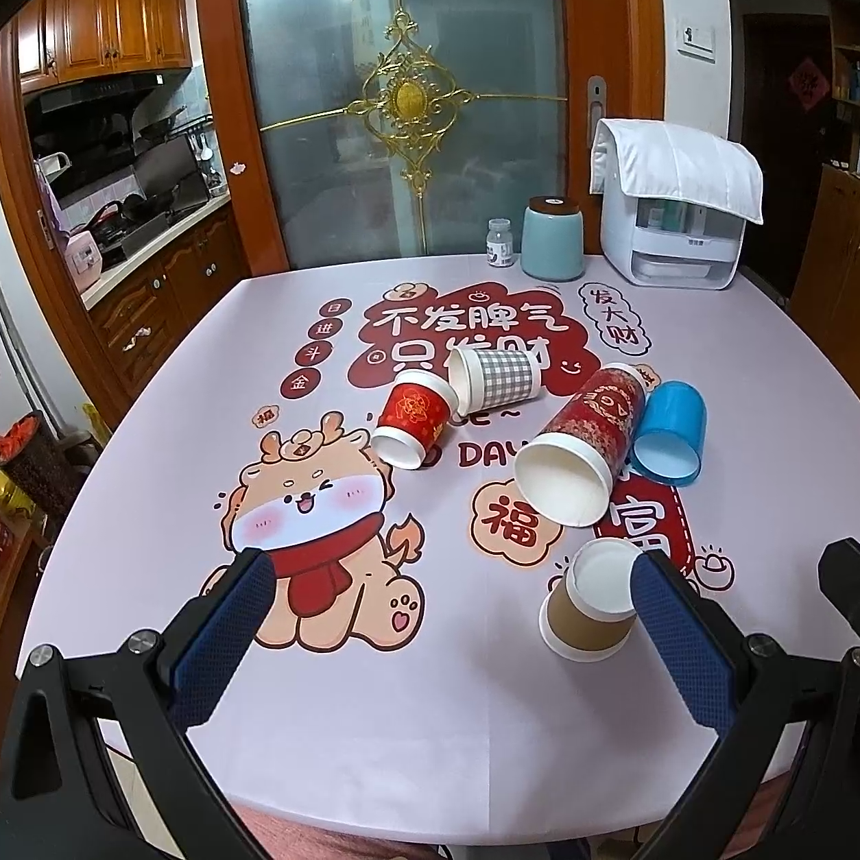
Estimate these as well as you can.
Trading the positions of the small red cup located at (413, 418) and the teal canister, which of them, the small red cup located at (413, 418) or the teal canister, moves to the left? Format: JSON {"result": "the teal canister"}
Suppose a calibration error shifted a marker from the small red cup located at (413, 418) to the brown paper cup located at (591, 610). In which direction is the shift, right or left? Format: JSON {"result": "right"}
Which of the teal canister or the blue cup located at (670, 432) could the wrist camera touch with a longer straight move? Format: JSON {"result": "the teal canister"}
Would the checked cup located at (495, 384) need a longer hook than the teal canister to pull it in to the camera? Format: JSON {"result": "no"}
If the image were wrongly displayed as its mirror image, which way would one look from the small white bottle located at (500, 243) to find the blue cup located at (670, 432), left or right? Format: JSON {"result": "left"}
Would an on-camera flash light the brown paper cup located at (591, 610) less strongly than the small white bottle located at (500, 243)? Format: JSON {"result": "no"}
